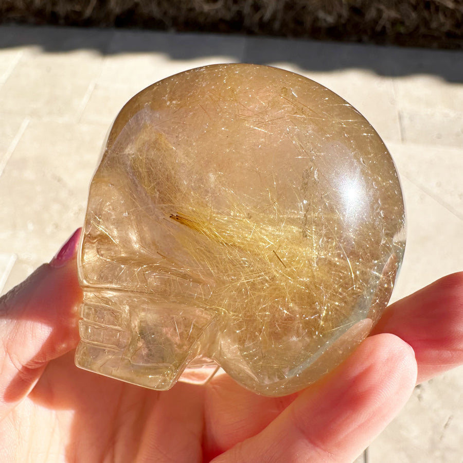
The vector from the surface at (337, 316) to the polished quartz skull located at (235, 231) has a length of 2.4 cm.
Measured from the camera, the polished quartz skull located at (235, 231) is 15.4 cm away.
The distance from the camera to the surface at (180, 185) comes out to 15.5 cm.
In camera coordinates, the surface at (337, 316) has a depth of 15.5 cm.
